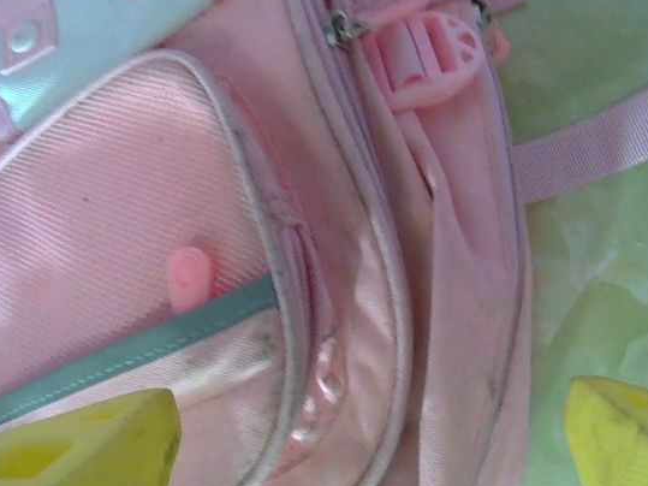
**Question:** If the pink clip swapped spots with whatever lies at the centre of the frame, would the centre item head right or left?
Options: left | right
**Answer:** right

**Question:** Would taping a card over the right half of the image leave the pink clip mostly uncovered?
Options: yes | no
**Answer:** no

